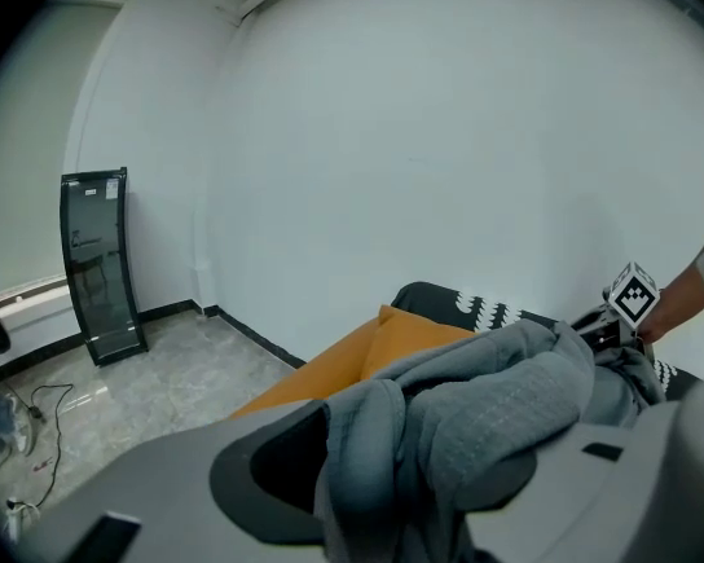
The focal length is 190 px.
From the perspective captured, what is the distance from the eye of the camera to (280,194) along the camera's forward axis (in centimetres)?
92.4

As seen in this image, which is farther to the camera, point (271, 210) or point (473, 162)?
point (271, 210)

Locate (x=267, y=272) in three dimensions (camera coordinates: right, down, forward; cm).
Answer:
(-46.2, -5.3, 103.5)

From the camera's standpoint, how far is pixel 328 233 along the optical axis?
0.808 meters

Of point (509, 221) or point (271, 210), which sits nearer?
point (509, 221)

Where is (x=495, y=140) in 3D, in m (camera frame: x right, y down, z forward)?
(0.428, -0.452, 0.446)

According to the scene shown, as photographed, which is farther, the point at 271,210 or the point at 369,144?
the point at 271,210

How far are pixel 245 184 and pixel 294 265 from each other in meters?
0.643

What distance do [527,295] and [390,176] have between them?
0.601 m

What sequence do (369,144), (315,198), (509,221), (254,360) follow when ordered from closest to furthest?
(509,221)
(369,144)
(315,198)
(254,360)

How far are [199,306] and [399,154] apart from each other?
5.689 ft

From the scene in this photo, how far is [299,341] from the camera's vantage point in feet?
3.214

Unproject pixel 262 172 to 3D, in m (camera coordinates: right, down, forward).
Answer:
(-0.497, -0.598, 0.972)

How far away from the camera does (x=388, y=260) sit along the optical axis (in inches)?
27.13

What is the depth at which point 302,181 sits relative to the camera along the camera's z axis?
33.23 inches

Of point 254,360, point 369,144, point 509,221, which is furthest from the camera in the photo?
point 254,360

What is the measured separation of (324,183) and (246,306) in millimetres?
884

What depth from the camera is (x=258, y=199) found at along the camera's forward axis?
39.81 inches

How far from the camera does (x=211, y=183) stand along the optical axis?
1256mm

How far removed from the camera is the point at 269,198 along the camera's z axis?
3.160 feet

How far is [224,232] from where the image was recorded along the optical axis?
1211mm

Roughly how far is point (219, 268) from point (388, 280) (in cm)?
124.7

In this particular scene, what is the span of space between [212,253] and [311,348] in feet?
3.500
